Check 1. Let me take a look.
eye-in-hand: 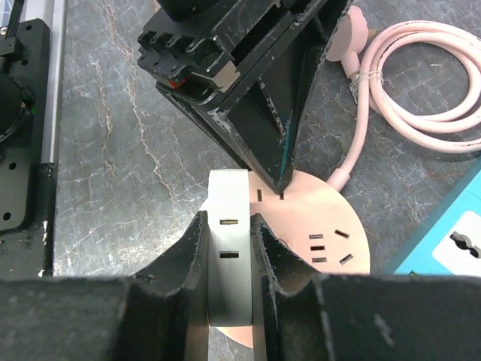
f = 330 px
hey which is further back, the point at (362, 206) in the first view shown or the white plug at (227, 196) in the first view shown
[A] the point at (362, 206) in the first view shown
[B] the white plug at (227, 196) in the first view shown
A
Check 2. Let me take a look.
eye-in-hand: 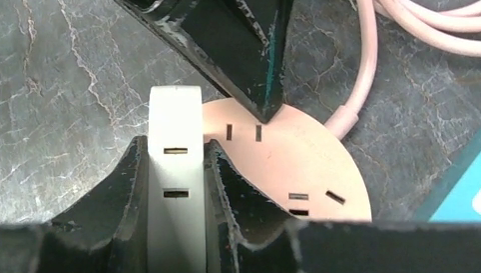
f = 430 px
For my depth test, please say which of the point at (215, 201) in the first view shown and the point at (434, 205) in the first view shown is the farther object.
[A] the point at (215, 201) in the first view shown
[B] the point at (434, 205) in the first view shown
B
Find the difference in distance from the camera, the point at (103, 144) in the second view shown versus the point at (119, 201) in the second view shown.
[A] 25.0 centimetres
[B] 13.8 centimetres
B
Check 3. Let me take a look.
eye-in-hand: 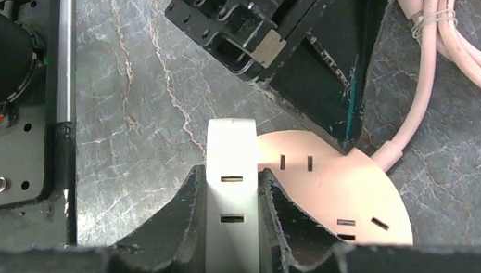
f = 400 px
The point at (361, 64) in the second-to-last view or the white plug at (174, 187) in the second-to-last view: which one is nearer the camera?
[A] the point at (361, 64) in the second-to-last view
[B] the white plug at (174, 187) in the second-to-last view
B
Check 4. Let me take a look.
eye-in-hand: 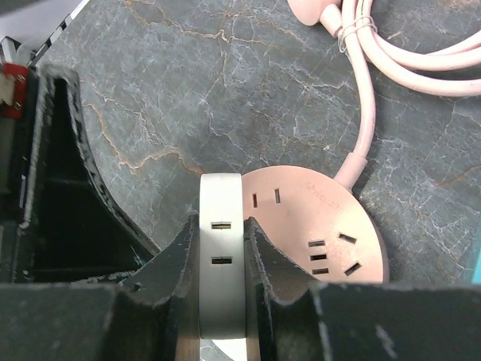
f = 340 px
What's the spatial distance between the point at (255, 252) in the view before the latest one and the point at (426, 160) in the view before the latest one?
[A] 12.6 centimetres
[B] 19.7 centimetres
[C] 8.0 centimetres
A
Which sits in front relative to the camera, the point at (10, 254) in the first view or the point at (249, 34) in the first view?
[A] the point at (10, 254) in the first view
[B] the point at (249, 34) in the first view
B
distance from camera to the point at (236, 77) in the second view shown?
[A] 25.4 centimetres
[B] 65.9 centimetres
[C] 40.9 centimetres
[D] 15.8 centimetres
D
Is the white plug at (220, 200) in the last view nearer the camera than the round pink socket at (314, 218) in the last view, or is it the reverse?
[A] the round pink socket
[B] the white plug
B
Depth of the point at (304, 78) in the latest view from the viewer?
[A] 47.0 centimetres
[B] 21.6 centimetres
B
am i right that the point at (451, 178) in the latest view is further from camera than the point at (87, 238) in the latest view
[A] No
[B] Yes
B
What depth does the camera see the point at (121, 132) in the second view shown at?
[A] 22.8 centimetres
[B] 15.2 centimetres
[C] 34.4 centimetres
A
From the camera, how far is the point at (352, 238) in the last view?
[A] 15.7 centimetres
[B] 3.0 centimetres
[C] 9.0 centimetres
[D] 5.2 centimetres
A
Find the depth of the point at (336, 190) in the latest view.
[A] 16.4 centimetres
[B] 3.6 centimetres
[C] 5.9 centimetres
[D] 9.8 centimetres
A
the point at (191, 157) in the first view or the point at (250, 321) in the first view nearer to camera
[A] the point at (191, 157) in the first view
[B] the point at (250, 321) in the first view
B
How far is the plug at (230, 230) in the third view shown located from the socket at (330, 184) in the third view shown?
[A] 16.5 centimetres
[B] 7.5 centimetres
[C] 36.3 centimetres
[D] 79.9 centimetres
B
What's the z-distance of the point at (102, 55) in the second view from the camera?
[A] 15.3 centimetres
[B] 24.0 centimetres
B
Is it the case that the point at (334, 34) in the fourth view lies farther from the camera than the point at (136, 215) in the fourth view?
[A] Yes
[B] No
B
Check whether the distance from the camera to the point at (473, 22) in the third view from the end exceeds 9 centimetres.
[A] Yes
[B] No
A
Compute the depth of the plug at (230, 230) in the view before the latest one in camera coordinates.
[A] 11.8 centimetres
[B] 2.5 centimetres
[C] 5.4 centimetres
A
